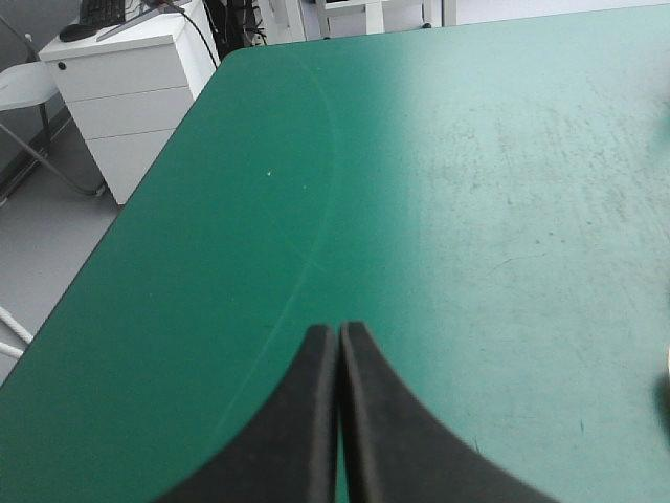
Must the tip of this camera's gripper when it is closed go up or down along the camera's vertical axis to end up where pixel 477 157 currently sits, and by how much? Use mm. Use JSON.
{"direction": "up", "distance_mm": 93}

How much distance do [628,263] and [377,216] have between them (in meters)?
0.181

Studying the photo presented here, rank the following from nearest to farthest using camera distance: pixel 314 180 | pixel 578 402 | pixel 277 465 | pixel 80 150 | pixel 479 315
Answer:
pixel 277 465, pixel 578 402, pixel 479 315, pixel 314 180, pixel 80 150

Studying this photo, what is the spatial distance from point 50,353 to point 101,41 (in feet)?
4.554

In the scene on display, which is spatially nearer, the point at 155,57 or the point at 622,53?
the point at 622,53

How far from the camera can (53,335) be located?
1.242 ft

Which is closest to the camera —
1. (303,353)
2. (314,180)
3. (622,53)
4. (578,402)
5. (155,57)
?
(303,353)

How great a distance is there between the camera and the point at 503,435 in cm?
27.6

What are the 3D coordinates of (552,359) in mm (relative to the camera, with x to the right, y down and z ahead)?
(129, 79, 305)

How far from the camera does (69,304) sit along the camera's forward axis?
401mm

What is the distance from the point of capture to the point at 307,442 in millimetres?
72

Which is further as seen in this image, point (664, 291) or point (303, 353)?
point (664, 291)

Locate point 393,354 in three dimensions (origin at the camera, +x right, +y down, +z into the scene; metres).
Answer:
(0.039, 0.081, 0.324)

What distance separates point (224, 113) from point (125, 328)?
12.30 inches

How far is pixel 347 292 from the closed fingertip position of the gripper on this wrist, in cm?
24.8

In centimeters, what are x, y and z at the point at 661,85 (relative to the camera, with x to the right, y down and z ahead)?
(32.4, -13.8, 51.4)

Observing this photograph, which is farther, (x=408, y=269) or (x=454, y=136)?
(x=454, y=136)

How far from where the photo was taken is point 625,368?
0.294 metres

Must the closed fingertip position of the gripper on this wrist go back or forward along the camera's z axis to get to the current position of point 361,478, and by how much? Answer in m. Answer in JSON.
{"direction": "back", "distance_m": 0.056}

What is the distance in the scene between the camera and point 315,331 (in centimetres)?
11.0

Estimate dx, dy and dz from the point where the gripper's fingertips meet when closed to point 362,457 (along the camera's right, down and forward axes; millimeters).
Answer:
(3, -1, -52)

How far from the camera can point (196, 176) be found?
0.512m

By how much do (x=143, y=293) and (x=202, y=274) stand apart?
4.6 centimetres

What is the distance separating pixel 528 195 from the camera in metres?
0.419

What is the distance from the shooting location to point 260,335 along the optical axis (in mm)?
350

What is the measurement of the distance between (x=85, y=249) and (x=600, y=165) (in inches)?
67.54

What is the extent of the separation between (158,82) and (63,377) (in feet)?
4.493
